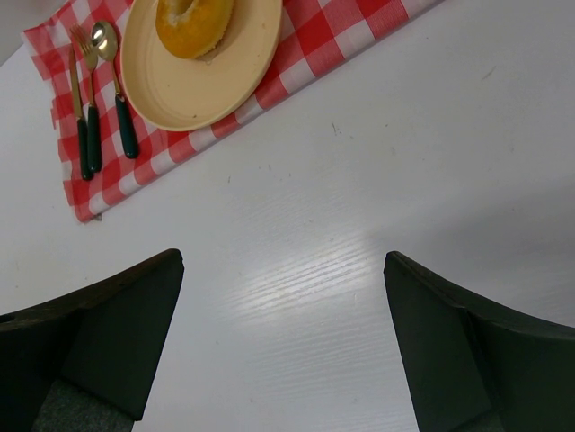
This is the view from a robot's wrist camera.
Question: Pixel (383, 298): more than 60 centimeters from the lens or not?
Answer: no

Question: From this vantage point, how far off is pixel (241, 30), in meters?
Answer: around 0.345 meters

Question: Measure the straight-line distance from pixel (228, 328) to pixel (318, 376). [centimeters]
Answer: around 9.8 centimeters

